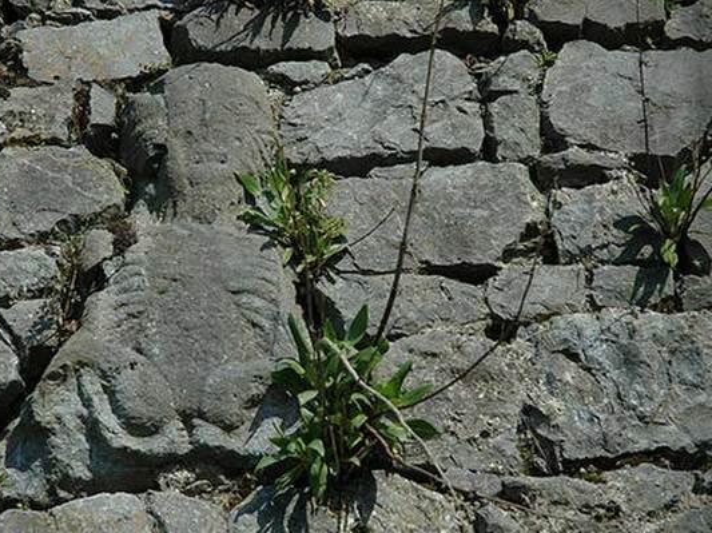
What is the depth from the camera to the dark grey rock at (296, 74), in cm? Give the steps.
Opposite edges: (262, 74), (331, 71)
True size across the view ~ 20.6 cm
Size in pixels = sqrt((331 - 262)**2 + (74 - 71)**2) = 69 px
Focal length ~ 1460 px
Depth = focal length * true size / size in pixels = 1460 * 20.6 / 69 = 435.9 cm
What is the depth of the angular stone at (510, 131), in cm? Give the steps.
Opposite edges: (515, 92), (515, 161)
True size across the view ~ 19.8 cm
Size in pixels = 161 - 92 = 69 px
Depth = focal length * true size / size in pixels = 1460 * 19.8 / 69 = 419.0 cm
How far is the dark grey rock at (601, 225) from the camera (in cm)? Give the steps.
Opposite edges: (550, 216), (642, 216)
True size across the view ~ 25.0 cm
Size in pixels = 642 - 550 = 92 px
Depth = focal length * true size / size in pixels = 1460 * 25.0 / 92 = 396.7 cm
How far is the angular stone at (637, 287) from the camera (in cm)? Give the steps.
Opposite edges: (590, 286), (674, 286)
True size across the view ~ 22.3 cm
Size in pixels = 674 - 590 = 84 px
Depth = focal length * true size / size in pixels = 1460 * 22.3 / 84 = 387.6 cm
